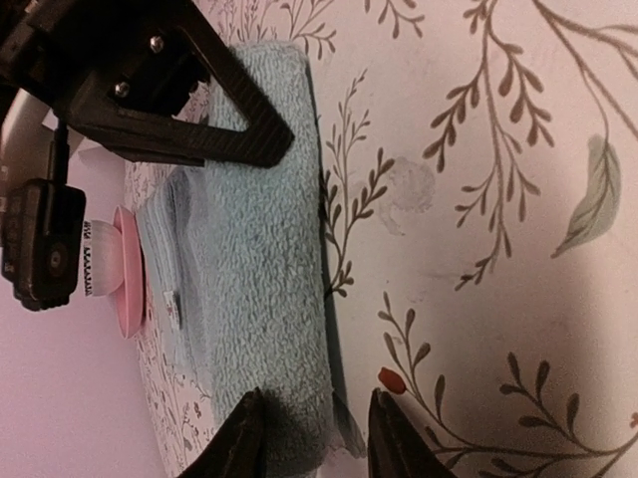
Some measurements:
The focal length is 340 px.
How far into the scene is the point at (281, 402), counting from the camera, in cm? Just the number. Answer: 10.1
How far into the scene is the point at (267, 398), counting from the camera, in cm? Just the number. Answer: 10.2
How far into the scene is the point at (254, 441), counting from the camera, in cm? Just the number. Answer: 7.6
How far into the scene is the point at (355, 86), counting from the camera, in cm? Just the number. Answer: 11.2
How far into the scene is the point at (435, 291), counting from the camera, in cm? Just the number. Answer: 8.9
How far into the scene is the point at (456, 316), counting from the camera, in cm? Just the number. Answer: 8.4
